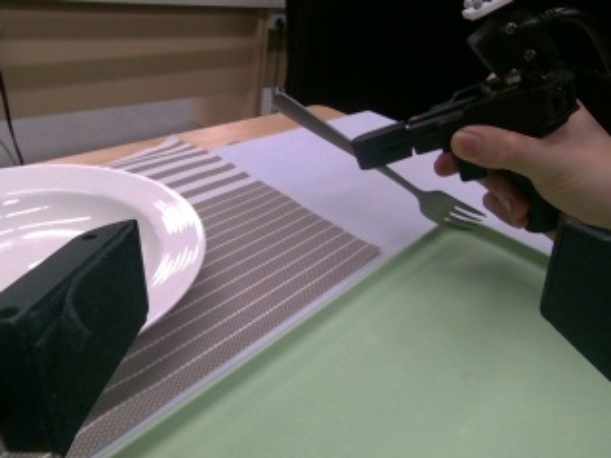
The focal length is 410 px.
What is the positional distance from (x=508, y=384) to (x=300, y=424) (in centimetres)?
13.0

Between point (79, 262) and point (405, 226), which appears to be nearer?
point (79, 262)

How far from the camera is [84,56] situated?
4.512 feet

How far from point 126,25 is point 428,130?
1514 millimetres

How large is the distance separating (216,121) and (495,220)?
201.0 cm

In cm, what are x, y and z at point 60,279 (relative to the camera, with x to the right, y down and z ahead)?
(-3.9, 0.8, 6.5)

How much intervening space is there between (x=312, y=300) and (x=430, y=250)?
0.13 m

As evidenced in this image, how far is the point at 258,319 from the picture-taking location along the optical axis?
0.27 metres

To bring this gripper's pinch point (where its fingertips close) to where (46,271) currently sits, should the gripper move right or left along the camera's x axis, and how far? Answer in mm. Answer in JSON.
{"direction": "left", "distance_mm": 52}

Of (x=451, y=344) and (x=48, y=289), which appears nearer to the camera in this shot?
(x=48, y=289)

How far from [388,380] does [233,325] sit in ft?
0.33

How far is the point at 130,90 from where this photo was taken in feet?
5.06

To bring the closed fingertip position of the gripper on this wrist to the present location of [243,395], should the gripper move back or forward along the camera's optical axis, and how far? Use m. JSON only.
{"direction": "forward", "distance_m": 0.105}

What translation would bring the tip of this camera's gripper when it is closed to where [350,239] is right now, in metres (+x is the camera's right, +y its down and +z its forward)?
(0.030, 0.003, 0.248)

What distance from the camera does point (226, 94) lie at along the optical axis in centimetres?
189.2

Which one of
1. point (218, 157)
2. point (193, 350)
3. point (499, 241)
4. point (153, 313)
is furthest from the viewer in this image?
point (218, 157)

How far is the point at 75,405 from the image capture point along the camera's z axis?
0.215 ft

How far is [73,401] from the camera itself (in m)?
0.07

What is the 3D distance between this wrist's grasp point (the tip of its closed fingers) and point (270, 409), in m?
0.14

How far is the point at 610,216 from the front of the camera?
251mm

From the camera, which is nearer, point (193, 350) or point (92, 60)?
point (193, 350)

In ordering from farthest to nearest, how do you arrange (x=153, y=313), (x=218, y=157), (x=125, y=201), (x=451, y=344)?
(x=218, y=157), (x=125, y=201), (x=451, y=344), (x=153, y=313)

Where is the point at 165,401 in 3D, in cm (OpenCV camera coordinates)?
(-7.2, 8.9, 21.1)

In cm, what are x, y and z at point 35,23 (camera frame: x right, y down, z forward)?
(-82.6, -62.8, 123.5)

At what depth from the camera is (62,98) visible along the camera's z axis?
1.37 m

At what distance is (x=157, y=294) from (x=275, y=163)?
0.882 feet

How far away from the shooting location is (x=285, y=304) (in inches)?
11.12
